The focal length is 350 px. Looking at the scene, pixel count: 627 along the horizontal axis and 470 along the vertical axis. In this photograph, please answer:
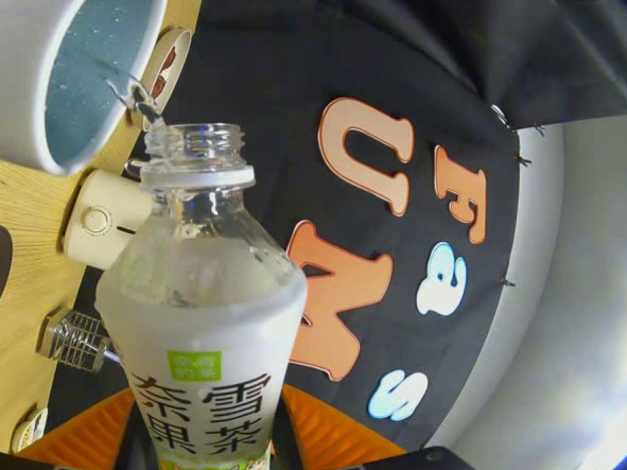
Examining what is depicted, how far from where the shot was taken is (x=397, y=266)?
2.965 ft

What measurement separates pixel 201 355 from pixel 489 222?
1.328m

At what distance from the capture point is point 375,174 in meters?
0.883

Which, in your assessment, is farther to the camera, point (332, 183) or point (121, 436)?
point (332, 183)

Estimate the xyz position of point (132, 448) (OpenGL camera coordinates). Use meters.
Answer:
(-0.052, -0.080, -0.080)

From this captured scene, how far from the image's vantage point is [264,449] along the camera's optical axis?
111 mm

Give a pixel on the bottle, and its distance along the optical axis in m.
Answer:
(202, 313), 0.074 m

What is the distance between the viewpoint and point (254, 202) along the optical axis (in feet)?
2.349

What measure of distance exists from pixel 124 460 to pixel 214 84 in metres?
0.800

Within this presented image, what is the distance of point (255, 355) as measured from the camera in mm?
83

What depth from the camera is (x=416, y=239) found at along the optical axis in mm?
950

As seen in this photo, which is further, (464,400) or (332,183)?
(464,400)

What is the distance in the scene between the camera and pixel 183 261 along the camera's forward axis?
3.19 inches

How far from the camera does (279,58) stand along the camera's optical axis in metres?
0.779

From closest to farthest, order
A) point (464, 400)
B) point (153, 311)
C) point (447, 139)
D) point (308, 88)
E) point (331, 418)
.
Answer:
point (153, 311), point (331, 418), point (308, 88), point (447, 139), point (464, 400)

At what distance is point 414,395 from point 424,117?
0.987m

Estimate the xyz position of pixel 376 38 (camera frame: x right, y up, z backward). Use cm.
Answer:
(25.6, 71.6, -95.7)

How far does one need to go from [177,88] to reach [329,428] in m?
0.769
